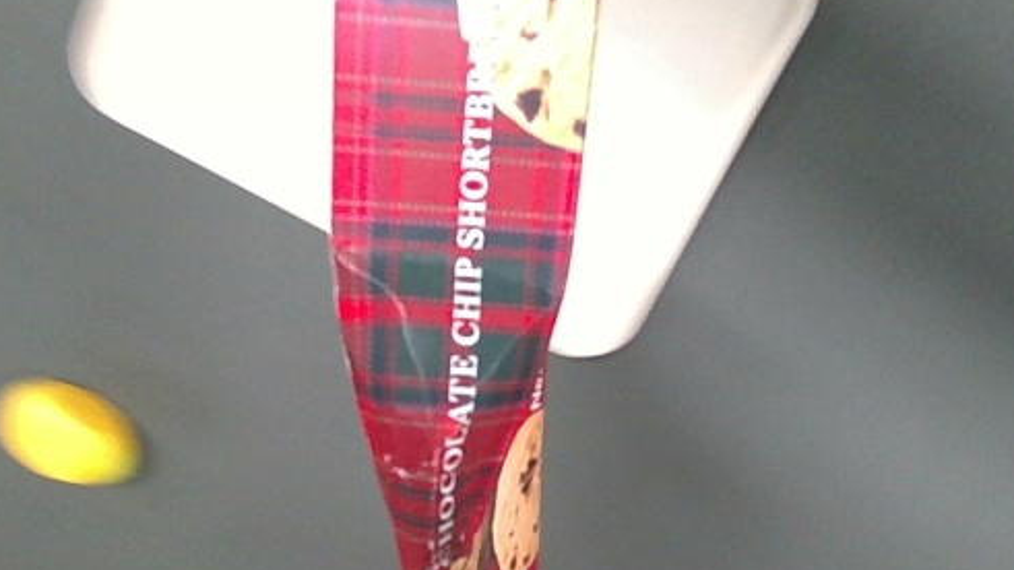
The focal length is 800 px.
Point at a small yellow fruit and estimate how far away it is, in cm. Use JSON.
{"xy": [58, 428], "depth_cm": 51.3}
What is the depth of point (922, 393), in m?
0.478
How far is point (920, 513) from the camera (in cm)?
49.4
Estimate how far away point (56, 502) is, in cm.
55.0
